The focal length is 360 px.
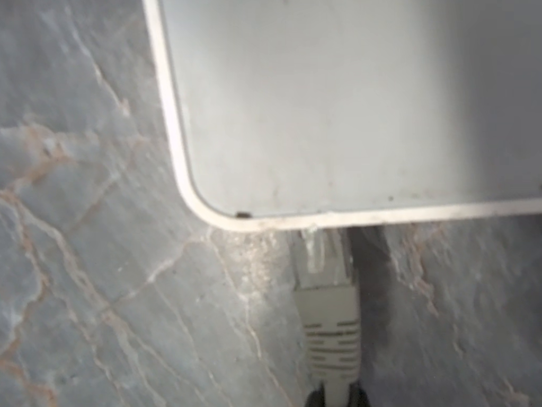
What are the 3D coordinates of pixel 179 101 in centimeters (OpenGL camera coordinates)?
(-1.9, 2.1, -8.1)

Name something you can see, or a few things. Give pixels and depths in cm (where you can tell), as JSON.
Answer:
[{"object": "clear-tipped grey network plug", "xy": [328, 282]}, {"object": "white rectangular plastic switch", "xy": [479, 67], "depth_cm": 6.4}, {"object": "round grey cable", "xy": [336, 391]}]

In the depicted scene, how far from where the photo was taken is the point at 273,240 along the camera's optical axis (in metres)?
0.089

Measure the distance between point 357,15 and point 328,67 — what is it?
0.011m

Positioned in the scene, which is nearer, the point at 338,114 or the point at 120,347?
the point at 338,114

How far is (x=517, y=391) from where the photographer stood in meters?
0.081

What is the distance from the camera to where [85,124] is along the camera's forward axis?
3.73 inches

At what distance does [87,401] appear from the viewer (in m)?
0.116

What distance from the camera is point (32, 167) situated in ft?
0.333

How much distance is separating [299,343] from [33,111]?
0.276 feet

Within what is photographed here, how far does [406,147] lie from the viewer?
70 millimetres

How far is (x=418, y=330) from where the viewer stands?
84mm

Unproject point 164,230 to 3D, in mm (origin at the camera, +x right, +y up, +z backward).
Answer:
(-26, -6, -96)

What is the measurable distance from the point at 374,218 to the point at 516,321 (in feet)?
0.145

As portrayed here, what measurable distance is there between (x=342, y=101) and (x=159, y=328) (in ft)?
0.245

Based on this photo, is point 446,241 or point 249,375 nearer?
point 446,241

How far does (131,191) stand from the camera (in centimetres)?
9.6

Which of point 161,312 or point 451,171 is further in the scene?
point 161,312
